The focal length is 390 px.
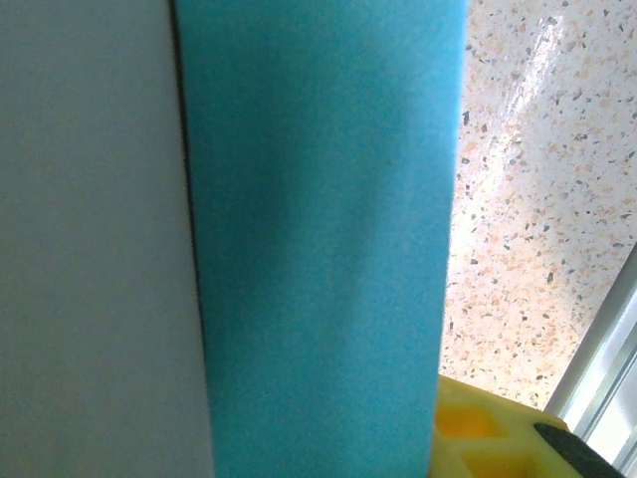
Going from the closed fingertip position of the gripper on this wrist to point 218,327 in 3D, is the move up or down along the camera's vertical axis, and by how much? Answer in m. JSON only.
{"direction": "up", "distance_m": 0.024}

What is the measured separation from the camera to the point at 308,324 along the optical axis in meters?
0.048

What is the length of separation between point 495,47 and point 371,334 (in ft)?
0.503

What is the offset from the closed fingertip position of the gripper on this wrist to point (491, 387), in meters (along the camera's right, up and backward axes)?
(0.087, -0.042, -0.104)

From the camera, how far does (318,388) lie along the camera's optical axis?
0.050 metres

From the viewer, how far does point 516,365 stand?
0.636 feet

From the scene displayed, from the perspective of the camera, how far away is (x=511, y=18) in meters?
0.153

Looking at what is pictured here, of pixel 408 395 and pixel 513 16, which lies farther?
pixel 513 16

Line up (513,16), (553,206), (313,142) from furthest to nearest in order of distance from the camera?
(553,206), (513,16), (313,142)

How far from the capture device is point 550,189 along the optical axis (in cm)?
17.1

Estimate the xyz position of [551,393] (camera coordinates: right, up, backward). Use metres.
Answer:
(0.121, -0.080, -0.198)

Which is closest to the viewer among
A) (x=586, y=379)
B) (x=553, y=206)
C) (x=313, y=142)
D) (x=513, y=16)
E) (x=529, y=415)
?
(x=313, y=142)

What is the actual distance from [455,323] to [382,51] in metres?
0.168

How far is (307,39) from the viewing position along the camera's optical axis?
4.3 cm

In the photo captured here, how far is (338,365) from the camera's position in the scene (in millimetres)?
50

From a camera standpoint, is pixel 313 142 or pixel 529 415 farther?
pixel 529 415

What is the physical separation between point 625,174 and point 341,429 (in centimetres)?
18.6

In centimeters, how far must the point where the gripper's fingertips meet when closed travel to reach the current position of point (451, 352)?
12.0

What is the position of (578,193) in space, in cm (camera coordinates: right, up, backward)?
(11.6, 2.0, -17.1)

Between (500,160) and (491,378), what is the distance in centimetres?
10.9

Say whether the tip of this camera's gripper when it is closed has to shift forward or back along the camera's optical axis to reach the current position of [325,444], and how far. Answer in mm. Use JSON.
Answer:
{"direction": "back", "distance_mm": 42}

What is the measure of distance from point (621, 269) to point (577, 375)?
58 mm

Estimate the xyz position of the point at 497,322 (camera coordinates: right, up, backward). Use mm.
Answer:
(87, -41, -188)

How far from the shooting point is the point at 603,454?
0.682 ft

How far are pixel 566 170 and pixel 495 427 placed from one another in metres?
0.147

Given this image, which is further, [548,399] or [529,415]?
[548,399]

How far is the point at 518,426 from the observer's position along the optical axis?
0.201 feet
